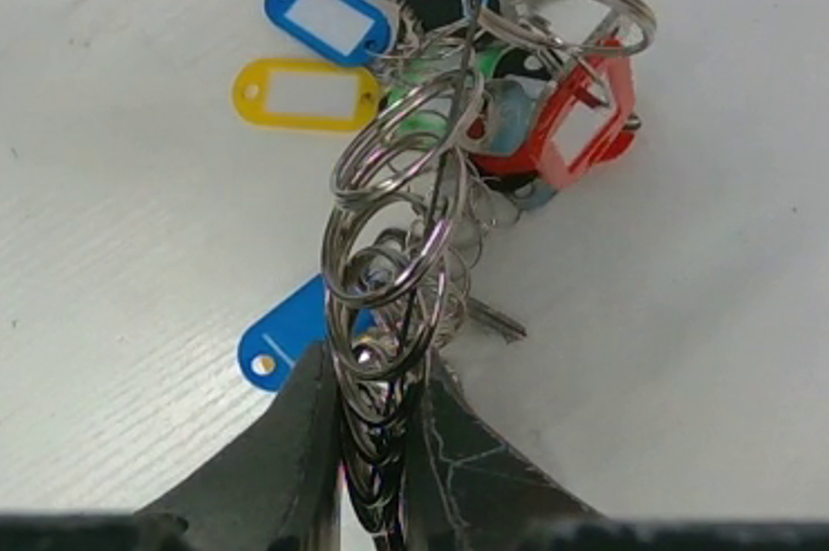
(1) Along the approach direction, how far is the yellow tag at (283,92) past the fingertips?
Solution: 136 mm
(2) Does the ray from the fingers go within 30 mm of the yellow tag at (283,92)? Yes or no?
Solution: no
